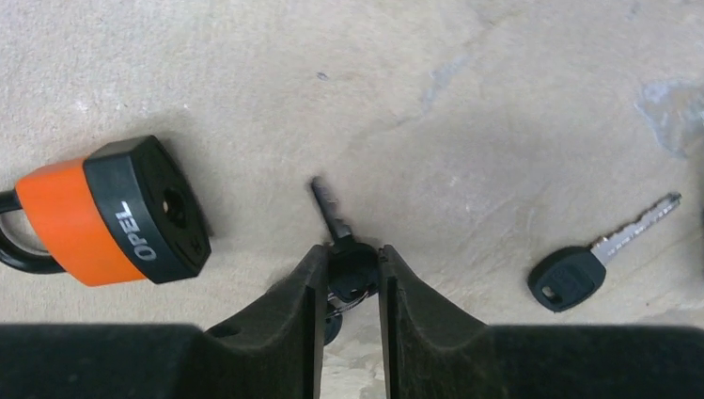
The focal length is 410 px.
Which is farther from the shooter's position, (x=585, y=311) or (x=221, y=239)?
(x=585, y=311)

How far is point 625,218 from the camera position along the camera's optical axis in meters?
0.15

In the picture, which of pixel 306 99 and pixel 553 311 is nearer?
pixel 306 99

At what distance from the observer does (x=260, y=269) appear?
0.16 m

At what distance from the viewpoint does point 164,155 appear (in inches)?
5.02

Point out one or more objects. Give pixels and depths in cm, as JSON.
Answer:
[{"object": "padlock", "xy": [106, 221], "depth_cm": 11.7}, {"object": "key", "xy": [331, 213], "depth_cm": 14.6}]

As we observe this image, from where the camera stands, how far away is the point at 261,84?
124mm

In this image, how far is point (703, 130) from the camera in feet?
0.45

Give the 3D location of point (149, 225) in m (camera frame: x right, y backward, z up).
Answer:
(-0.058, -0.117, -0.007)

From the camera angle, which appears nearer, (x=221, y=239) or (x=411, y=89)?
(x=411, y=89)

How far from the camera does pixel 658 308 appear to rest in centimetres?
17.5

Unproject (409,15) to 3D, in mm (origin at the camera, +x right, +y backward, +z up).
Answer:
(16, -117, 52)

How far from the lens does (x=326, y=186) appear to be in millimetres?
141

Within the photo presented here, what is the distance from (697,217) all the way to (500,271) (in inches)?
3.04

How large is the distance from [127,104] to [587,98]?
0.14 m

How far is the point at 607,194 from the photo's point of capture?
14.7 cm

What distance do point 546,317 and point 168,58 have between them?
175 mm

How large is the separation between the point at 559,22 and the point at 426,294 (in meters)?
0.09
